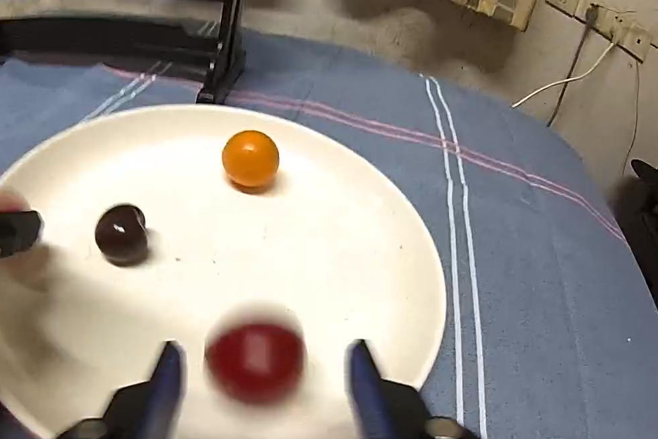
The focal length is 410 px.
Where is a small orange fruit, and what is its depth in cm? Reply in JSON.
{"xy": [251, 159], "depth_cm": 25.5}
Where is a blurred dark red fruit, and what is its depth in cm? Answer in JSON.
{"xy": [254, 362], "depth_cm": 15.1}
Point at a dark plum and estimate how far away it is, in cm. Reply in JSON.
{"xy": [122, 233], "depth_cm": 20.2}
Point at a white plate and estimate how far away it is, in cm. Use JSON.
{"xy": [341, 238], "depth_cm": 24.8}
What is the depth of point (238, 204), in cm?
26.1
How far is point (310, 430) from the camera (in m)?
0.156
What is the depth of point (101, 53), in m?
0.377
